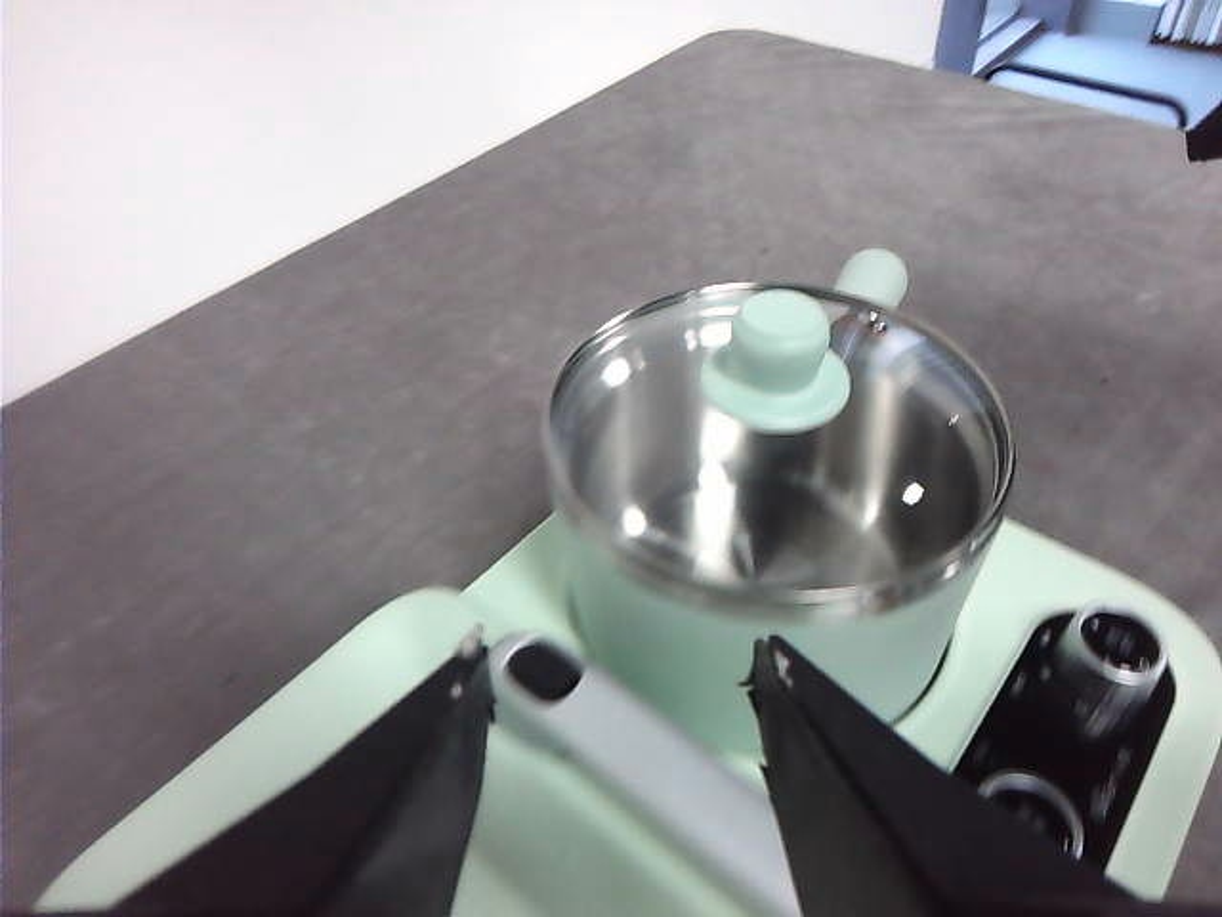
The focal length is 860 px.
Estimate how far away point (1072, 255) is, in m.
0.621
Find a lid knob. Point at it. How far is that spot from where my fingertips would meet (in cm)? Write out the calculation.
Where the fingertips would meet: at (632, 667), depth ≈ 12.3 cm
Lid knob: at (778, 381), depth ≈ 27.4 cm
Forward = object depth - fingertip depth = 27.4 - 12.3 = 15.1 cm
Right of the fingertips ≈ 4.7 cm
Down from the fingertips ≈ -5.4 cm
Straight-line distance = √(forward² + right² + down²) = √(15.1² + 4.7² + (-5.4)²) = 16.7 cm
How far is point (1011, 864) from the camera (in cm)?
7.0
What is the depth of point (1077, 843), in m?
0.268
